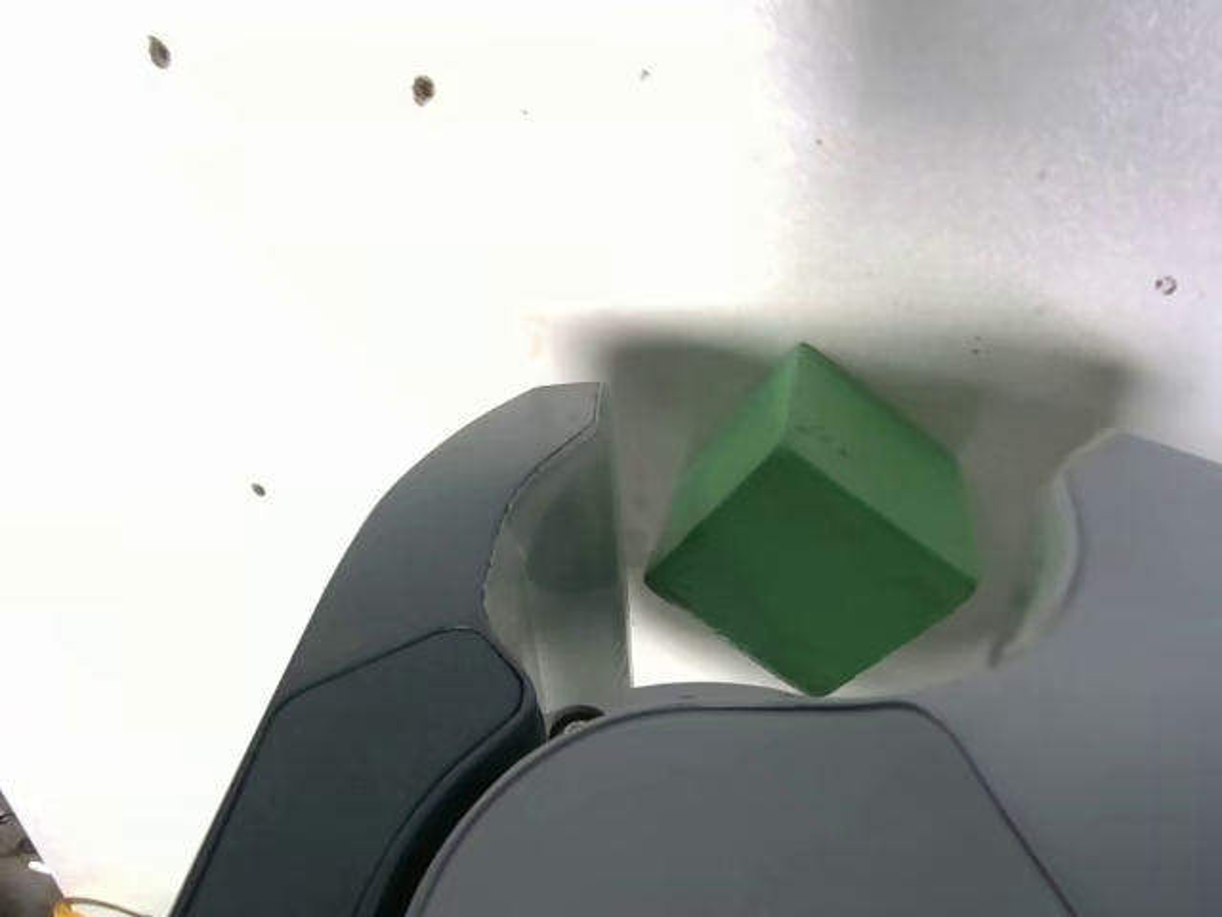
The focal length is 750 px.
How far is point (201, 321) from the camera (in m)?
0.180
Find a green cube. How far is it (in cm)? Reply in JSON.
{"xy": [812, 526], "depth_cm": 11.6}
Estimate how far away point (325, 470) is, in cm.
19.5
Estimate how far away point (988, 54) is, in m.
0.110
